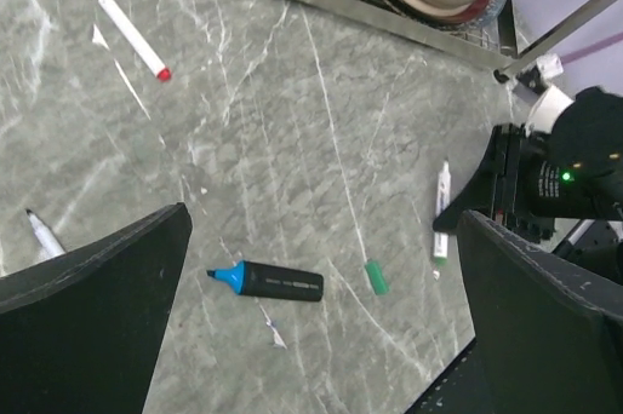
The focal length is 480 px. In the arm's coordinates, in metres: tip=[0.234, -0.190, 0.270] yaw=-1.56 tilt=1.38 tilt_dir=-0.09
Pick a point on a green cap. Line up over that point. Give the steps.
Green cap: pixel (379, 283)
Where the gripper would land: (173, 324)
Offset right in the picture: about 0.177 m
Offset up in the picture: about 0.049 m
Picture right, in the arm's axes = (cos(yaw), sin(yaw)) = (cos(-1.56), sin(-1.56)) = (0.011, -1.000)
Picture up, in the arm's axes = (-sin(yaw), cos(yaw)) = (1.000, 0.011)
Move = offset right * picture right + offset up * picture up = 0.177 * (0.011, -1.000) + 0.049 * (1.000, 0.011) = (0.051, -0.176) m
Goal = tip + move = (0.234, -0.190) + (0.051, -0.176) = (0.285, -0.366) m
Distance to move = sqrt(0.051^2 + (-0.176)^2) = 0.183 m
Lined up already (within 0.02 m)? 0.183 >= 0.02, so no
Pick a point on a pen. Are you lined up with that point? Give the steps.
Pen: pixel (150, 57)
Where the gripper would land: (173, 324)
Offset right in the picture: about -0.059 m
Offset up in the picture: about 0.222 m
Picture right, in the arm's axes = (cos(yaw), sin(yaw)) = (cos(-1.56), sin(-1.56)) = (0.011, -1.000)
Picture up, in the arm's axes = (-sin(yaw), cos(yaw)) = (1.000, 0.011)
Move = offset right * picture right + offset up * picture up = -0.059 * (0.011, -1.000) + 0.222 * (1.000, 0.011) = (0.221, 0.061) m
Goal = tip + move = (0.234, -0.190) + (0.221, 0.061) = (0.455, -0.129) m
Distance to move = sqrt(0.221^2 + 0.061^2) = 0.229 m
Lined up (within 0.02 m)? 0.229 >= 0.02, so no
